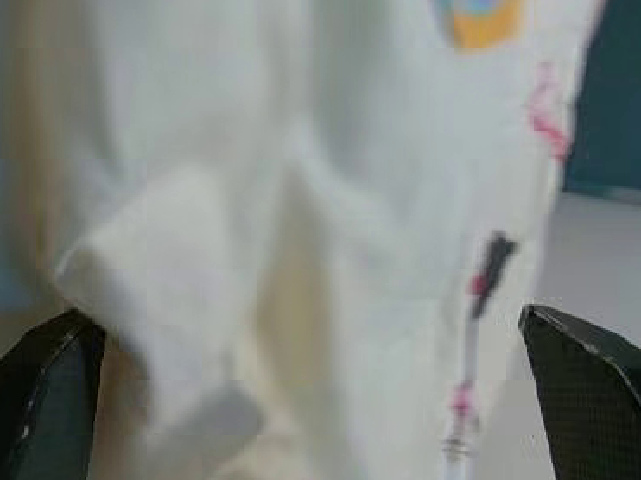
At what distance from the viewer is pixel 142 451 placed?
0.100 metres

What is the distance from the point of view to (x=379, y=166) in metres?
0.143

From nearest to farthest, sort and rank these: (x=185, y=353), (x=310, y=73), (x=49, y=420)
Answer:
(x=49, y=420) → (x=185, y=353) → (x=310, y=73)

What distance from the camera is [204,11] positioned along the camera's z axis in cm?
8.4

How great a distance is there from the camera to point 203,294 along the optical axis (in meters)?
0.101

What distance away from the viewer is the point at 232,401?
0.114m

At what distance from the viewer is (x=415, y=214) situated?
0.158 metres

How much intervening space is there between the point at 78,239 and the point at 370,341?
0.284 ft

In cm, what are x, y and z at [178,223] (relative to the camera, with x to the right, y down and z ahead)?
(-1.9, -0.2, 9.2)

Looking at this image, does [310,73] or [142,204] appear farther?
[310,73]

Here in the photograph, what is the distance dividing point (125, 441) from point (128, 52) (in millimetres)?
54

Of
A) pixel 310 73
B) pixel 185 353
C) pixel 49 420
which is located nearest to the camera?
pixel 49 420

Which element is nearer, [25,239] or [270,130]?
[25,239]

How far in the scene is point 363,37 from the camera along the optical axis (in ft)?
0.442

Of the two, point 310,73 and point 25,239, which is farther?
point 310,73

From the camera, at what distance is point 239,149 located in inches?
3.99

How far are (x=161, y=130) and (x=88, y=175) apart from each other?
0.034 ft

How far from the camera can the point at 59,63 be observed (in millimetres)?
76

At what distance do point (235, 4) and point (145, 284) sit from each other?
3.7 centimetres

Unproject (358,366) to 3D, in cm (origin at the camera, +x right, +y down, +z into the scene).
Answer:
(0.8, 2.7, 15.2)

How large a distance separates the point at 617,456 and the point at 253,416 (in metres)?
0.058

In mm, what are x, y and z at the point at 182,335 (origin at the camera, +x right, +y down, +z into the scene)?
(-19, 13, 98)
